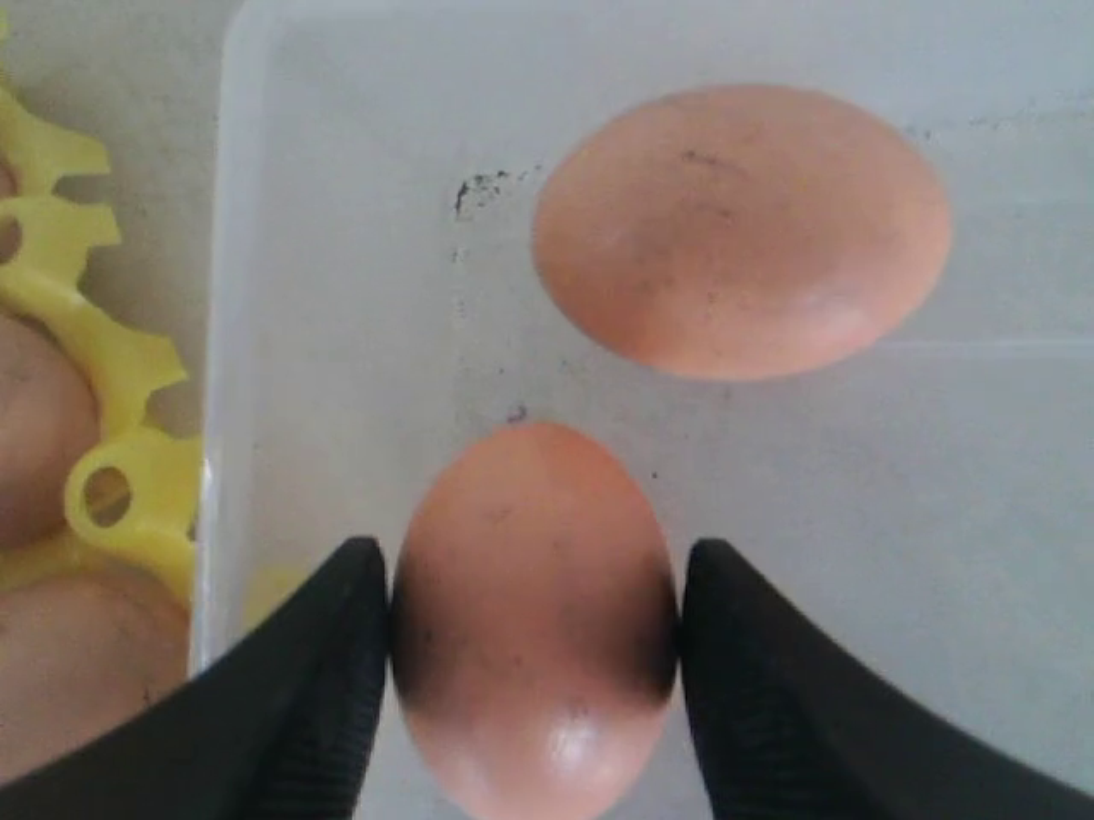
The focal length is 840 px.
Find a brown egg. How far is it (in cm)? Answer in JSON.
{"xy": [535, 615], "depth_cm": 10.3}
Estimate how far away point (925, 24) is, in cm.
14.2
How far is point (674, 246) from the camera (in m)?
0.110
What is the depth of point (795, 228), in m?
0.106
